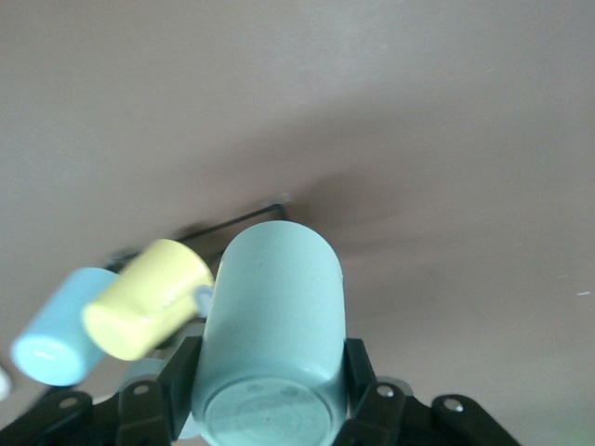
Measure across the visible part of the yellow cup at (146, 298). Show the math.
True size ≈ 6.8 cm
Opposite edges: (122, 270), (174, 332)
Apparent size = √((174 − 122)² + (332 − 270)²) = 81 px
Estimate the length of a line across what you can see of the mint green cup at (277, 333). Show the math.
True size ≈ 5.7 cm
Opposite edges: (204, 333), (345, 333)
Apparent size = 345 − 204 = 141 px
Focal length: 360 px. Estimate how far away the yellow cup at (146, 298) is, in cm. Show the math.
Distance = focal length × true size ÷ apparent size = 360 × 6.8 ÷ 81 = 30.2 cm
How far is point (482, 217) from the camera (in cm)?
37.4
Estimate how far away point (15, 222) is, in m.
0.423
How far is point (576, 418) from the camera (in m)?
0.463
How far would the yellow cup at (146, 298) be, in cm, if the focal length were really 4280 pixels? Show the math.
Distance = focal length × true size ÷ apparent size = 4280 × 6.8 ÷ 81 = 359.3 cm
